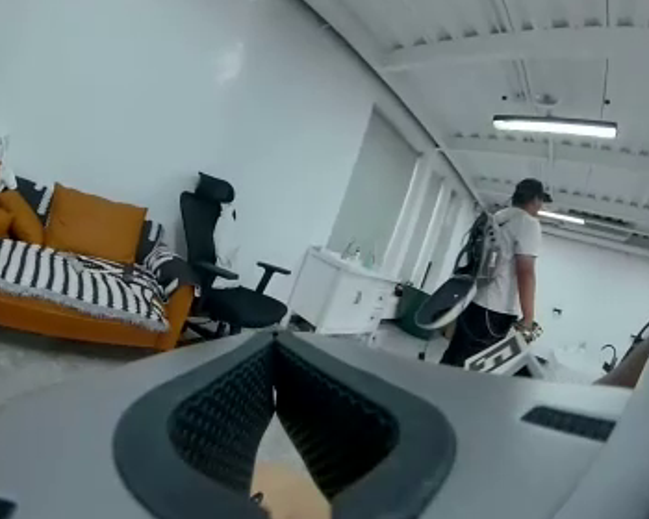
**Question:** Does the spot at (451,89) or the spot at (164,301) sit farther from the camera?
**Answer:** The spot at (451,89)

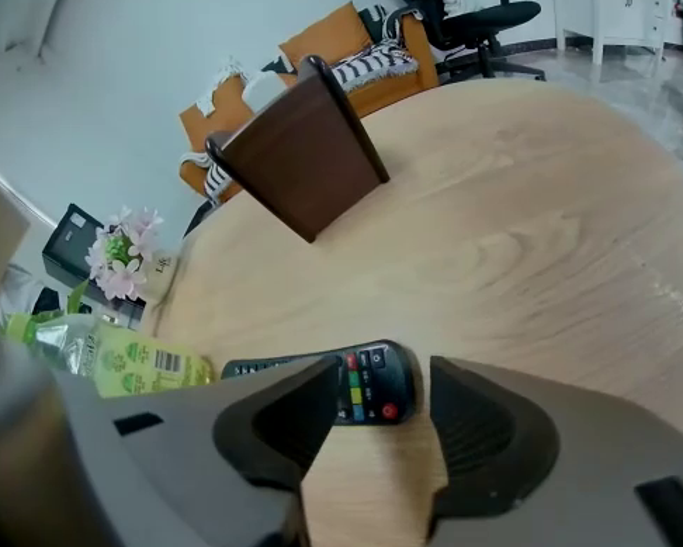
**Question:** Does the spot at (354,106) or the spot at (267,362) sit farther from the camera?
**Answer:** The spot at (354,106)

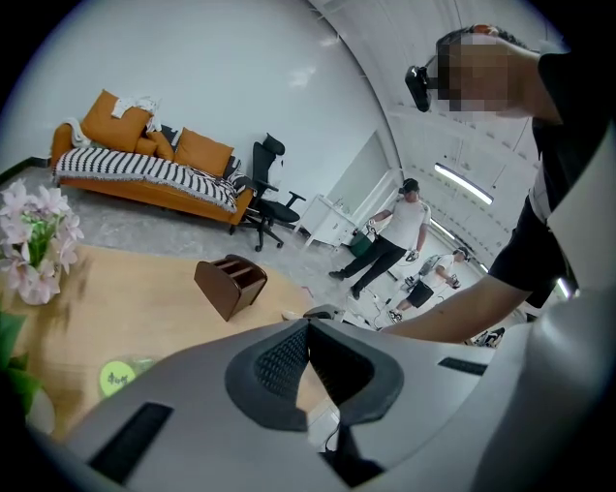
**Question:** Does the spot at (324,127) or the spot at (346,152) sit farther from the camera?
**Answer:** The spot at (346,152)

